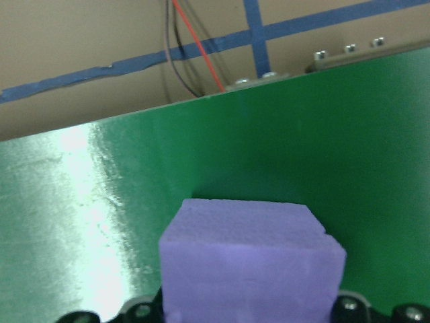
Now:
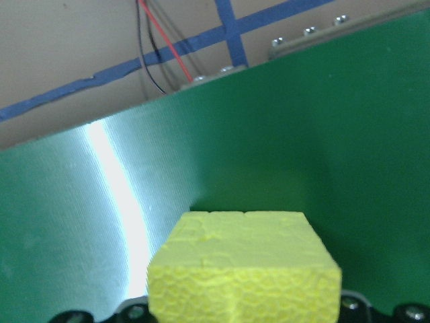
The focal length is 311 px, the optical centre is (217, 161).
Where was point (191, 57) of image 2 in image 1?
[215, 57]
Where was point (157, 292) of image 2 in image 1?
moved
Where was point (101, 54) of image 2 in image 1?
[122, 43]
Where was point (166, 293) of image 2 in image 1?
moved
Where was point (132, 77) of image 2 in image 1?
[153, 71]
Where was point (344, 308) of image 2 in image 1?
on the gripper
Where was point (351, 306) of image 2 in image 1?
on the gripper
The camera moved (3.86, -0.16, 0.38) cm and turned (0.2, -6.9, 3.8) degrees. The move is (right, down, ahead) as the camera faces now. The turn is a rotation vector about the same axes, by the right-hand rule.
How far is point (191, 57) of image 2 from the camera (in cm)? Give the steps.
Same point in image 1: (215, 57)
Lens distortion: small
With the camera's turn undone = (215, 57) rotated by (-0.2, 6.9, -3.8) degrees = (246, 57)
Parallax in x = 246 - 191 = 55 px
Pixels from centre = 246 - 217 = 29 px
Depth = (focal length * move right - pixels from centre * move ahead) / parallax = (311 * 3.86 - 29 * 0.38) / 55 = (1200.46 - 11.02) / 55 = 1189.44 / 55 = 21.6 cm
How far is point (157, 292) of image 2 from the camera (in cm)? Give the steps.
Same point in image 1: it moved, so can't triangulate
Estimated depth ~ 10.5 cm
